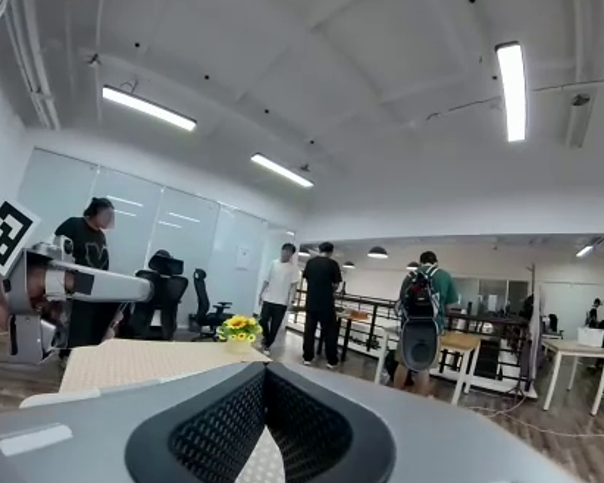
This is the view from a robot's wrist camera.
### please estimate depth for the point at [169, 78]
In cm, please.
225.3 centimetres

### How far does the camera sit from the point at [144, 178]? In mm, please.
2882 millimetres

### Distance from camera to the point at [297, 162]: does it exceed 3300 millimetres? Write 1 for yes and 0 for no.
1

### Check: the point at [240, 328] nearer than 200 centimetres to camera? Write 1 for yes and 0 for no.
1

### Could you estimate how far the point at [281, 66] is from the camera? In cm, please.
241.5 centimetres

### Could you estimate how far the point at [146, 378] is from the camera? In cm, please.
49.8 centimetres

